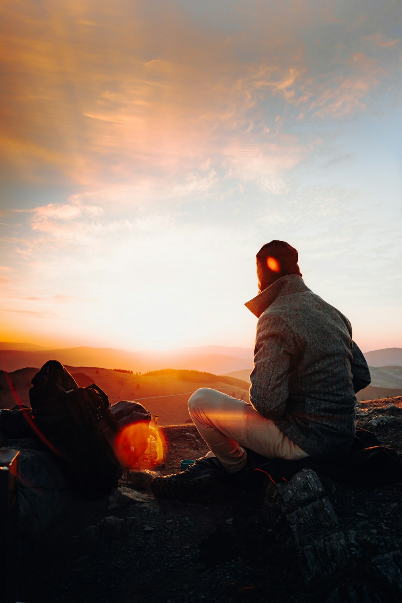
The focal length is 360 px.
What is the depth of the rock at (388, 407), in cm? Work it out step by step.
Edges: (379, 408), (399, 408)
Physical span ≈ 32.0 cm
Apparent span = 399 - 379 = 20 px
Depth = focal length × physical span / apparent span = 360 × 32.0 / 20 = 576.0 cm
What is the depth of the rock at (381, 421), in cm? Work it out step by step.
Edges: (368, 422), (395, 419)
Physical span ≈ 39.5 cm
Apparent span = √((395 - 368)² + (422 - 419)²) = 27 px
Depth = focal length × physical span / apparent span = 360 × 39.5 / 27 = 526.7 cm
